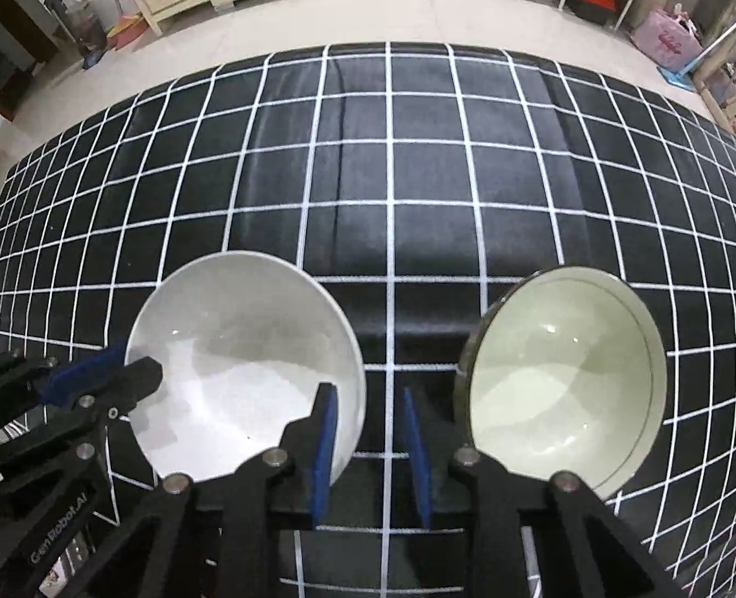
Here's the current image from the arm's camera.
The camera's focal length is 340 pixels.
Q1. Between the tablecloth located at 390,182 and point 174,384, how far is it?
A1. approximately 0.182 m

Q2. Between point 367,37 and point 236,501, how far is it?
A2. approximately 0.343 m

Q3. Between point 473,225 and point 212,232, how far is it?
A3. approximately 0.172 m

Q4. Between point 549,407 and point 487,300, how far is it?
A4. approximately 0.075 m

